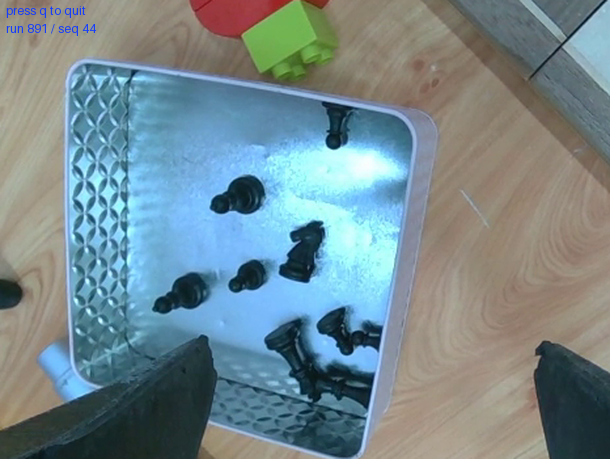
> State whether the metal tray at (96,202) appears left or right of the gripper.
left
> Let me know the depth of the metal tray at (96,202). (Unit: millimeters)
302 millimeters
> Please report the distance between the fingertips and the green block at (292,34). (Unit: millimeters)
166 millimeters
